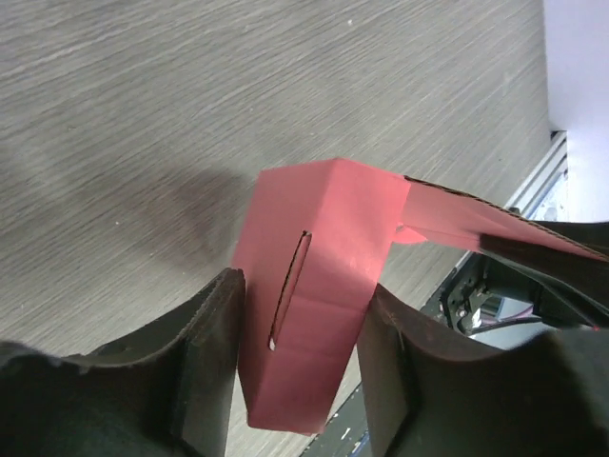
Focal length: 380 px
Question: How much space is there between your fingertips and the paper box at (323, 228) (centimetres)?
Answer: 5.0cm

